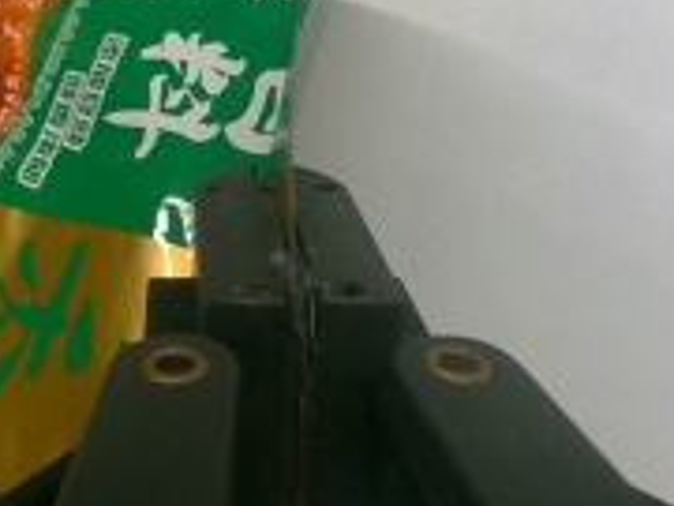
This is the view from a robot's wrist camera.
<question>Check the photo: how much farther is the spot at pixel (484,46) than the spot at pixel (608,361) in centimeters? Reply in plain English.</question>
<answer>3.5 cm more distance.</answer>
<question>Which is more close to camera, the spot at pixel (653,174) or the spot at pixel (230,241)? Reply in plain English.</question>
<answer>Going with the spot at pixel (230,241).</answer>
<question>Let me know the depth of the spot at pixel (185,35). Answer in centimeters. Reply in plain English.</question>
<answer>Roughly 18.9 cm.</answer>
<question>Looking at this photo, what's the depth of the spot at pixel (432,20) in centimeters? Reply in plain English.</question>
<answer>About 20.9 cm from the camera.</answer>
